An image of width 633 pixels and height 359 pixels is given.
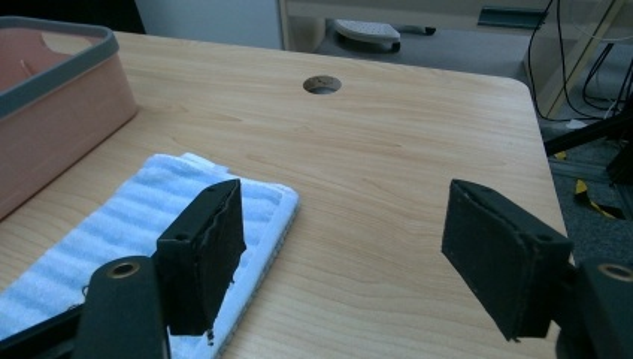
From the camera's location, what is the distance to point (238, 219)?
9.2 cm

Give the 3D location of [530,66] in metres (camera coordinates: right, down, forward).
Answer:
(1.004, -0.525, 1.505)

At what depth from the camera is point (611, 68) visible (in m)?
1.614

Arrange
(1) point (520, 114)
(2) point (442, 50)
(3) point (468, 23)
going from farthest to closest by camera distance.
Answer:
(2) point (442, 50)
(3) point (468, 23)
(1) point (520, 114)

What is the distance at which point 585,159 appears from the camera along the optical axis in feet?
3.839

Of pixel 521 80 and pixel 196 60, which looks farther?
pixel 521 80

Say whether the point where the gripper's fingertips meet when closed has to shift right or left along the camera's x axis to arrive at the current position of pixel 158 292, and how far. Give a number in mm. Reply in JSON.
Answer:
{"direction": "left", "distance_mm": 37}

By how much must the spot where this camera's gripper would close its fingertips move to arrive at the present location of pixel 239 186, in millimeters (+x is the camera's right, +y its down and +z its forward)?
(-31, -4, -19)

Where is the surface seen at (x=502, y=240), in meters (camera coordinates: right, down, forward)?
(0.042, 0.014, 0.072)

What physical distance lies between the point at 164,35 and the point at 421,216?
1709 mm

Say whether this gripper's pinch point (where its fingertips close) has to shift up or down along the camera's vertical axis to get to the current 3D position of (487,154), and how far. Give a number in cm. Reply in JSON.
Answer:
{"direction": "up", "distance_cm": 3.0}

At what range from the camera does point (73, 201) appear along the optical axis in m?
0.283

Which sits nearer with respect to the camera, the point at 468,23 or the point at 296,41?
the point at 468,23

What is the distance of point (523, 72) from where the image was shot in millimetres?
1581

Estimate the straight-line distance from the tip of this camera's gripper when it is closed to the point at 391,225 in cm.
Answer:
15.3

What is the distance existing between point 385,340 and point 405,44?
1933 mm

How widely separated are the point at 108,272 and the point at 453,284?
0.211 meters

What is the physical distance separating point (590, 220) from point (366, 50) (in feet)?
4.283

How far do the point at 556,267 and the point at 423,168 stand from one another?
0.242 metres

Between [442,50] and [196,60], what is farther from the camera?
[442,50]

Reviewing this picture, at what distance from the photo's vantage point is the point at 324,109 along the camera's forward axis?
373mm

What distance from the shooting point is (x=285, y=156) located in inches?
12.46

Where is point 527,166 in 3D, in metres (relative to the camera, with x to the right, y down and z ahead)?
(0.195, -0.011, 0.297)

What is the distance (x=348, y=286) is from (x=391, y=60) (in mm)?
1688

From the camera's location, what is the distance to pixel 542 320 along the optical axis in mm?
68

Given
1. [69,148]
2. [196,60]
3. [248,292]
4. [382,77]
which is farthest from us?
[196,60]

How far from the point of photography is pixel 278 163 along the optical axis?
1.016 feet
